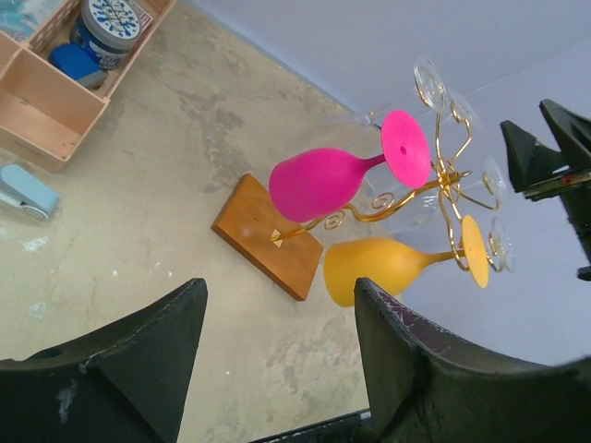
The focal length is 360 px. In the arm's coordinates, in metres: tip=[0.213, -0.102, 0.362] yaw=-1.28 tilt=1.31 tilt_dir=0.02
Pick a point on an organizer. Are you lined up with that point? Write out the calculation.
Organizer: pixel (48, 113)
Going straight down, the gripper lands at: (56, 331)
Offset right in the image ~ -0.062 m
Offset up in the image ~ 0.239 m
Image right, in the arm's axes = (cos(yaw), sin(yaw)) = (cos(-1.28), sin(-1.28)) = (0.287, -0.958)
Image up, in the arm's axes = (-sin(yaw), cos(yaw)) = (0.958, 0.287)
Move = offset right * image right + offset up * image up = -0.062 * (0.287, -0.958) + 0.239 * (0.958, 0.287) = (0.211, 0.128) m
Goal = tip + move = (0.213, -0.102) + (0.211, 0.128) = (0.424, 0.026) m
Length of the move = sqrt(0.211**2 + 0.128**2) = 0.247 m
Lined up (within 0.02 m)? 0.247 >= 0.02, so no
